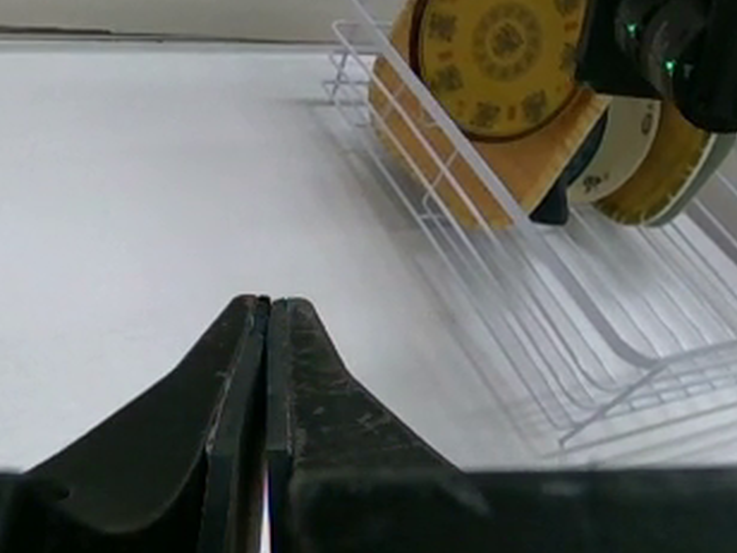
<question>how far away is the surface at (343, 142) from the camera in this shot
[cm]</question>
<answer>approximately 79.1 cm</answer>
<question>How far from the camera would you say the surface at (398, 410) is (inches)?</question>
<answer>approximately 23.7 in</answer>
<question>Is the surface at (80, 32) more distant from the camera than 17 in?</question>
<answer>yes</answer>
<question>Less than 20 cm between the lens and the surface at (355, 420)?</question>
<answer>yes</answer>
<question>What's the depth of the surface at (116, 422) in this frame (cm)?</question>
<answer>approximately 9.3 cm</answer>
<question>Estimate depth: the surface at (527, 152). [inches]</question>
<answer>approximately 25.7 in</answer>
